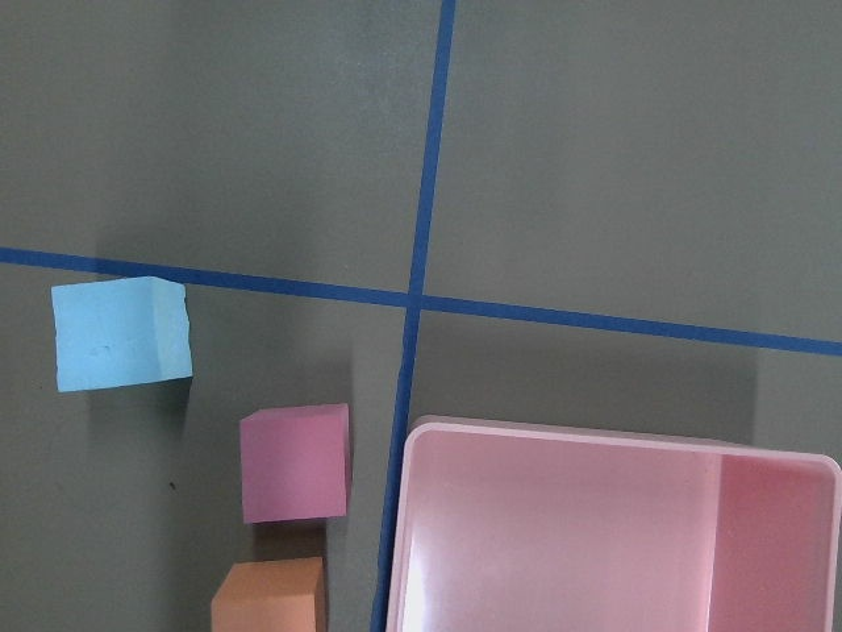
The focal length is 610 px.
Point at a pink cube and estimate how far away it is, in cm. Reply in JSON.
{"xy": [294, 448], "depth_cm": 35.5}
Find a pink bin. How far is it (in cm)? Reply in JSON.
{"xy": [536, 527], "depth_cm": 42.6}
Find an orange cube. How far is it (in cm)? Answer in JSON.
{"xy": [265, 595], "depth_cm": 35.3}
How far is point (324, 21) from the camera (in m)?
0.423
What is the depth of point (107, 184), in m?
0.411
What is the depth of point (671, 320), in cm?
43.9
